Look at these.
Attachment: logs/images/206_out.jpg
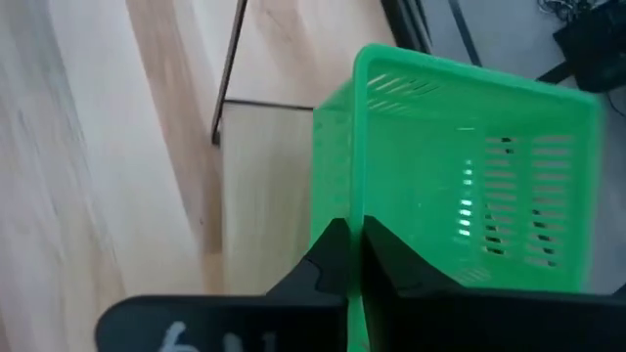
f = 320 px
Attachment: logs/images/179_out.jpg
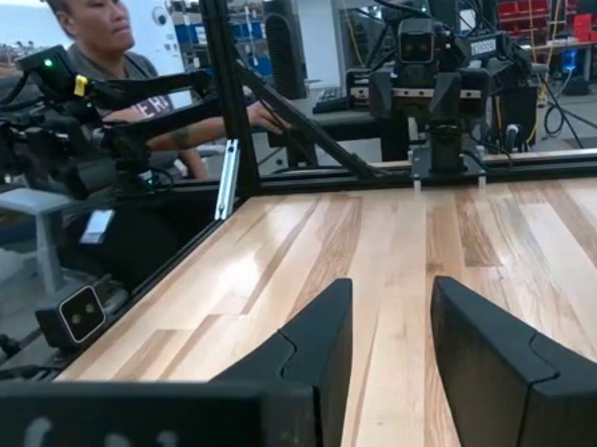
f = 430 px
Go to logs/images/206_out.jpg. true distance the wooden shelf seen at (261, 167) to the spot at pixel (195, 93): 8.9 cm
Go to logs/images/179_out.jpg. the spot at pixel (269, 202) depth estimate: 79.0 cm
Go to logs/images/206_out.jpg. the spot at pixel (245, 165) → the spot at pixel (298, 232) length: 5.2 cm
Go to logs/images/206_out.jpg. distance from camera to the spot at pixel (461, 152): 19.4 cm
